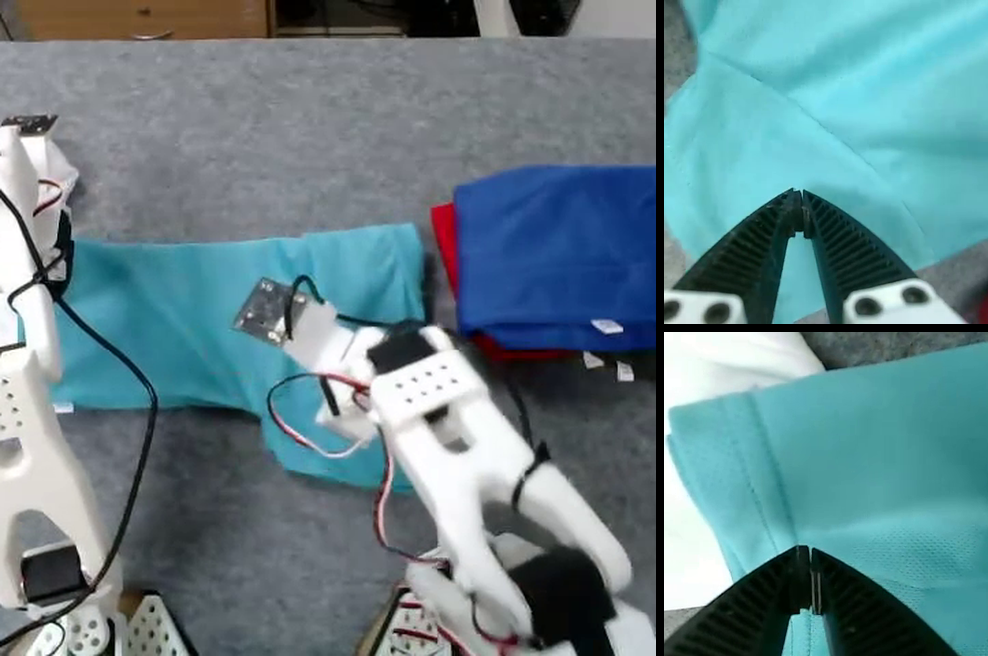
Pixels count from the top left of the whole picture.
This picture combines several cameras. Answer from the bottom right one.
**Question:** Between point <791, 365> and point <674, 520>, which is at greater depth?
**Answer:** point <674, 520>

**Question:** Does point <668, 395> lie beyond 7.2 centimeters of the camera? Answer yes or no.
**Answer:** yes

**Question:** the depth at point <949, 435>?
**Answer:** 13.0 centimeters

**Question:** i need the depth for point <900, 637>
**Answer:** 9.1 centimeters

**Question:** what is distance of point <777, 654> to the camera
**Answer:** 10.5 centimeters

